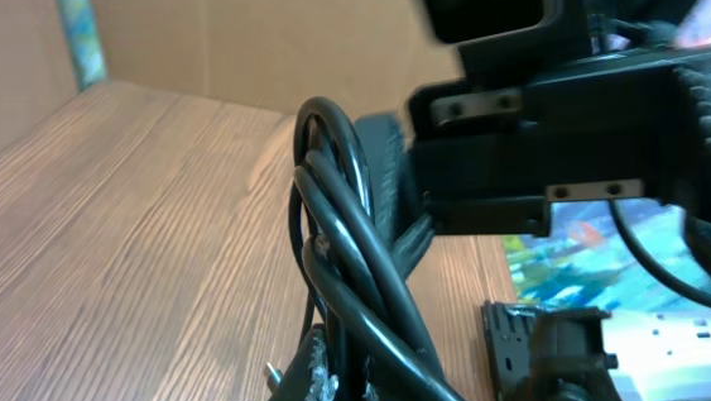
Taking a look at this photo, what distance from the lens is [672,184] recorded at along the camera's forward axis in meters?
0.149

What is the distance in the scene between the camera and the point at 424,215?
0.185 metres

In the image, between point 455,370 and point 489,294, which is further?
point 489,294

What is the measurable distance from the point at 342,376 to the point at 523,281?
1168 millimetres

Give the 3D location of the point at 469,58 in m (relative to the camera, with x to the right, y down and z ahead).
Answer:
(0.042, -0.052, 0.152)

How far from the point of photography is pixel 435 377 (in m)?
0.065

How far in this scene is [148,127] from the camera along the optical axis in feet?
2.412

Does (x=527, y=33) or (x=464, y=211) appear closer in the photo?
(x=527, y=33)

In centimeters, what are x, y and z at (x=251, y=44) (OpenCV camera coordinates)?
(-19.1, -28.7, 75.7)

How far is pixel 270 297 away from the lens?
20.27 inches

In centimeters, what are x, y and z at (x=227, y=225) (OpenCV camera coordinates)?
(-18.4, 3.6, 59.2)

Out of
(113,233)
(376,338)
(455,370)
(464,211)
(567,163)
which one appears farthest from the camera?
(113,233)

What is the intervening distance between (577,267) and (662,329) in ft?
2.728

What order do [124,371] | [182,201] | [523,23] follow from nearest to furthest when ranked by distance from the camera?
1. [523,23]
2. [124,371]
3. [182,201]

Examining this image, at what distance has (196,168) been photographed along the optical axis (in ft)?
2.206

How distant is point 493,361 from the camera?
48.4 cm

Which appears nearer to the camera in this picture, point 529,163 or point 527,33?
point 527,33

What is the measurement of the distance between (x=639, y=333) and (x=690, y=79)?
0.274m

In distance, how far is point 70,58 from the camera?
74.1cm

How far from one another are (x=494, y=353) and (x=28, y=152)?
0.735 m

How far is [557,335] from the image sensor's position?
35.9cm

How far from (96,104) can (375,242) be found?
859 millimetres

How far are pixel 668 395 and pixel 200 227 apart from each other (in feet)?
1.788
